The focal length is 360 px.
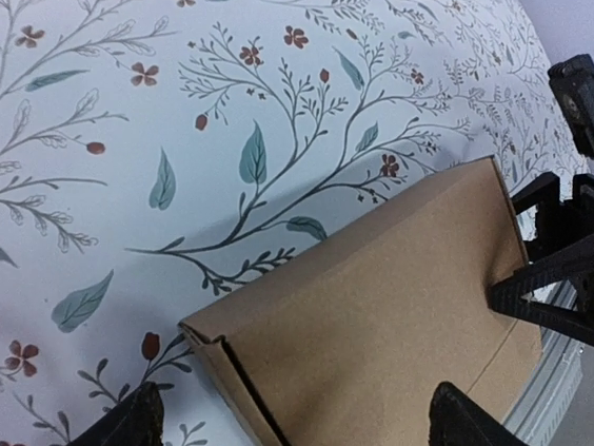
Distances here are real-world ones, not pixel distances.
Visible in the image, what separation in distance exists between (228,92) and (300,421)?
0.15 m

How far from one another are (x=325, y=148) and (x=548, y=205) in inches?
5.92

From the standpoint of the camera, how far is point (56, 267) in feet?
0.39

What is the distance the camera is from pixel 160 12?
154mm

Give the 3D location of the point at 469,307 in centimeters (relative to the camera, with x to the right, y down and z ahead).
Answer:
(8.1, 4.0, 15.4)

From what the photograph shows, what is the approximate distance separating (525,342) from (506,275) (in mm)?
49

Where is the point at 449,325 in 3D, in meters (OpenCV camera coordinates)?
(0.067, 0.045, 0.145)

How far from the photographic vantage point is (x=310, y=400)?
0.10 meters

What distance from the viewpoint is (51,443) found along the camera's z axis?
4.02 inches

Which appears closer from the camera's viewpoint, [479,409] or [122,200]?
[479,409]

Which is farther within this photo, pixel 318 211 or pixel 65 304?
pixel 318 211

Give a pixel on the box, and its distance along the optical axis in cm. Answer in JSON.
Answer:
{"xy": [382, 291], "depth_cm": 12.8}

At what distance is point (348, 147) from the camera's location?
0.650 feet

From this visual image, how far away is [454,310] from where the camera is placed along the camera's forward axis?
148 mm

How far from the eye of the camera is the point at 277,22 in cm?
18.8

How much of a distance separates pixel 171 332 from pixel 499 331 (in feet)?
0.54

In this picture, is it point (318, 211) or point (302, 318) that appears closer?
point (302, 318)

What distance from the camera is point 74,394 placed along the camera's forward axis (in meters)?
0.11
